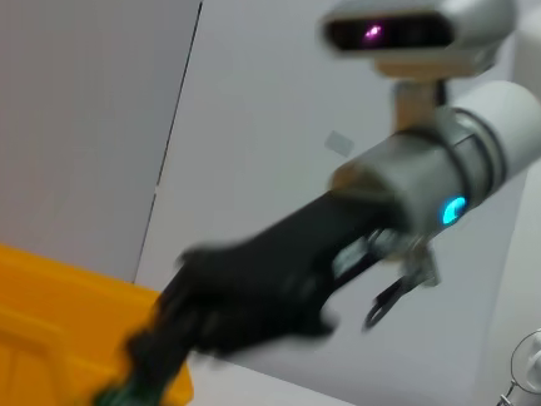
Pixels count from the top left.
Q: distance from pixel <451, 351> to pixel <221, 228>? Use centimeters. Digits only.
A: 28.7
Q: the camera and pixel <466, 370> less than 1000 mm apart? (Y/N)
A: Y
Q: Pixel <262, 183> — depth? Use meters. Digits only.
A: 0.863
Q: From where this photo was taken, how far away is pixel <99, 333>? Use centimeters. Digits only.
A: 54.8
